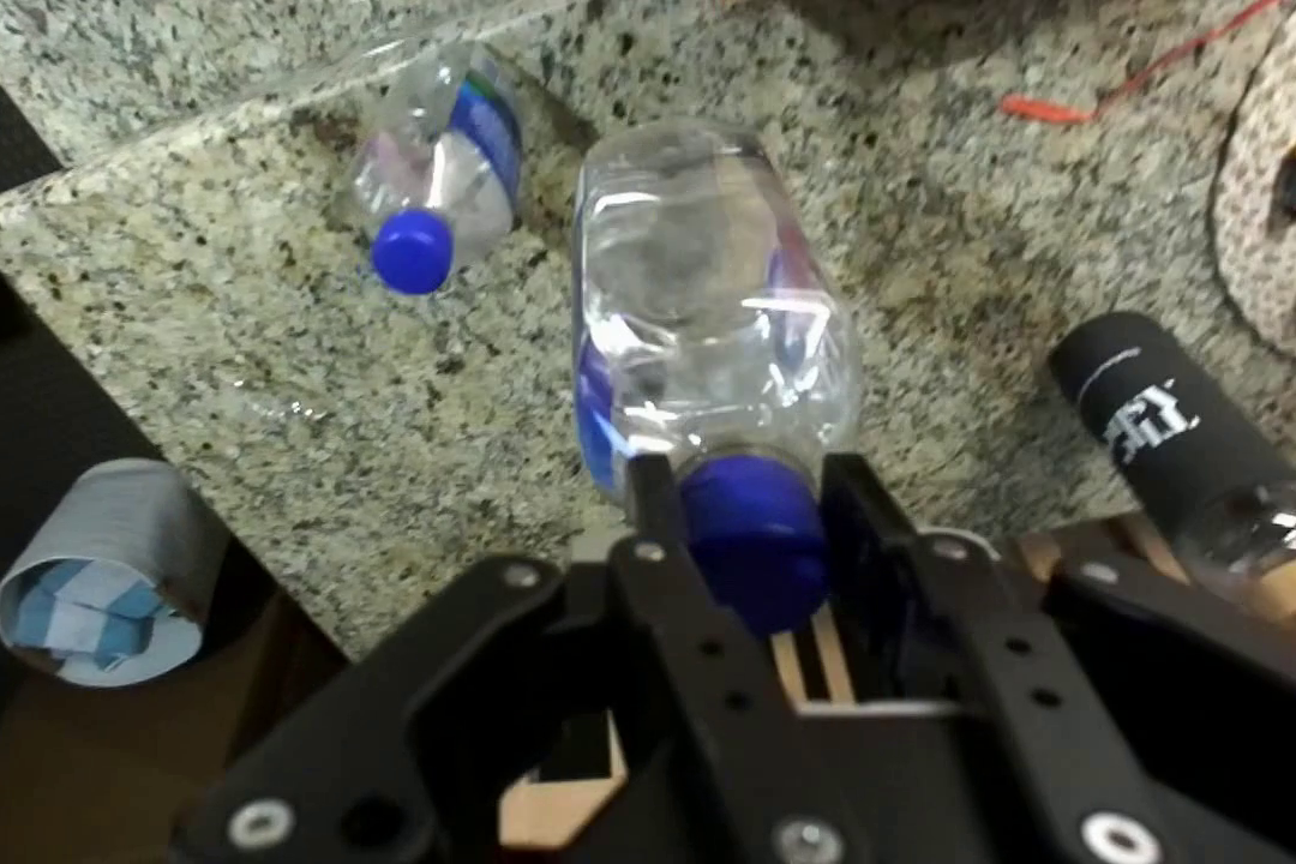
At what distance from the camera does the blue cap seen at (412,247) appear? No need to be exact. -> 34 centimetres
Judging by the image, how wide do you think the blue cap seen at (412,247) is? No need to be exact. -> 3 centimetres
